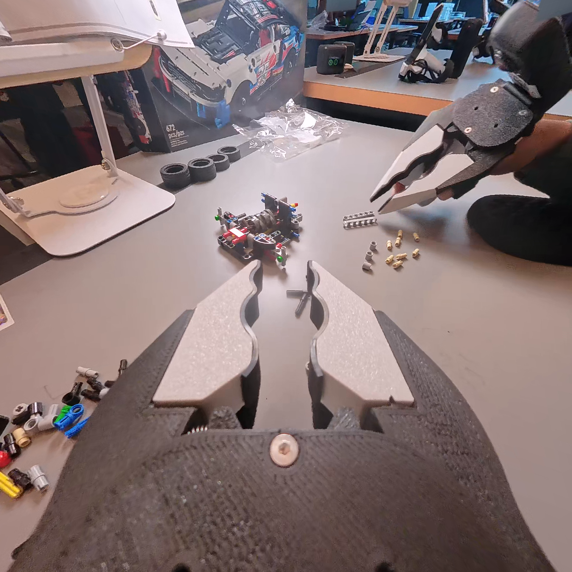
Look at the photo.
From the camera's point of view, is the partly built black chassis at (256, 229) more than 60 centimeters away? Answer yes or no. No.
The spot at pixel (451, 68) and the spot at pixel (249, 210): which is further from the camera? spot at pixel (451, 68)
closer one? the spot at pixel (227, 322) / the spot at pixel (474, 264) spot at pixel (227, 322)
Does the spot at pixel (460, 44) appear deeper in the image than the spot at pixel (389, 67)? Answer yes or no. No.
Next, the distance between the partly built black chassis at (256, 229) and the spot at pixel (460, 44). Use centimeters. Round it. 84
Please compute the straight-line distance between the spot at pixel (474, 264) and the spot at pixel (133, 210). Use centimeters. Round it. 44
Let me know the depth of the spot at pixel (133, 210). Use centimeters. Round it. 34
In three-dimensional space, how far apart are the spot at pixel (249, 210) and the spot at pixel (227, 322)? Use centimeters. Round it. 28
